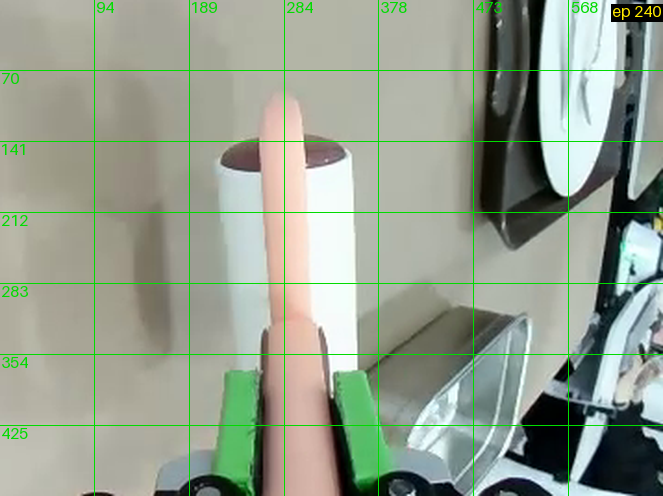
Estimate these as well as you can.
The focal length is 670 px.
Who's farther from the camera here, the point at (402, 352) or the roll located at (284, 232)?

point at (402, 352)

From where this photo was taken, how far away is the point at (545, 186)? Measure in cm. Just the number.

58.4

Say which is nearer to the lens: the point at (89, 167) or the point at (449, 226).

point at (89, 167)

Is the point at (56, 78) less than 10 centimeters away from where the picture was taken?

No

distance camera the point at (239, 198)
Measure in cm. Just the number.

19.0

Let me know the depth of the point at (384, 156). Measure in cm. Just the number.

35.7

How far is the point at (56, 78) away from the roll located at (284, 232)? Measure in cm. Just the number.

9.1

